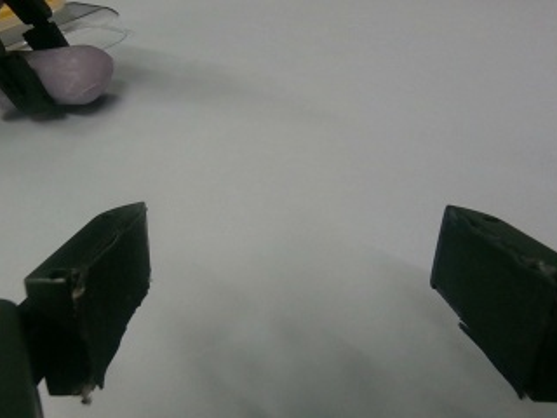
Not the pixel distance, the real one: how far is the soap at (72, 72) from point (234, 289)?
About 18.2 centimetres.

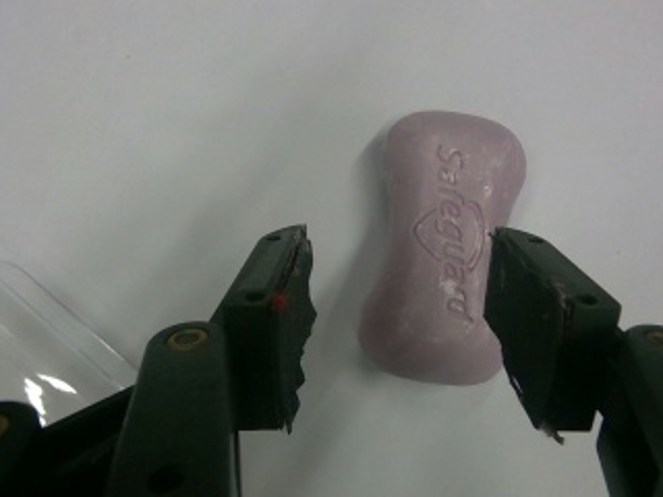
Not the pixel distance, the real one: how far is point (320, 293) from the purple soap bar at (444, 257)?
About 5.2 centimetres.

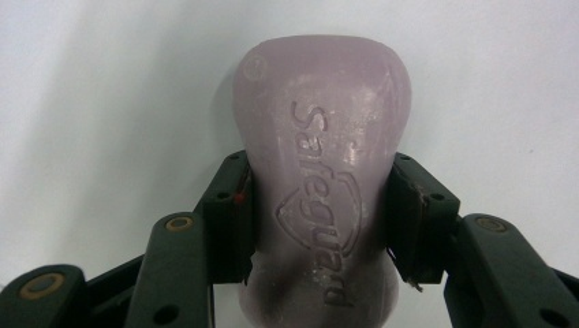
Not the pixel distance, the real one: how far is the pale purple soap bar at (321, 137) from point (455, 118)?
About 6.0 centimetres.

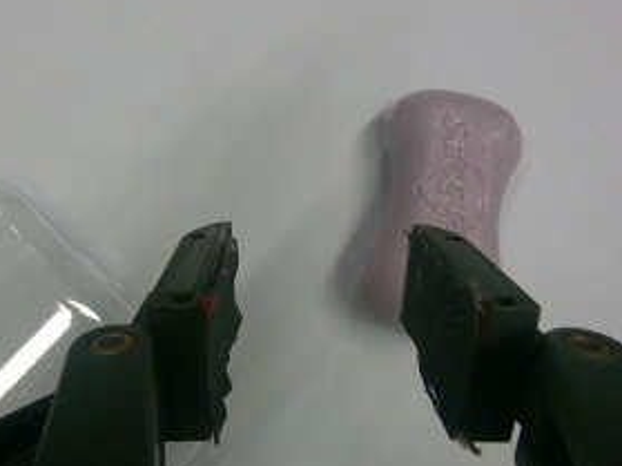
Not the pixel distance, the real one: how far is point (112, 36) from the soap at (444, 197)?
About 16.2 centimetres.

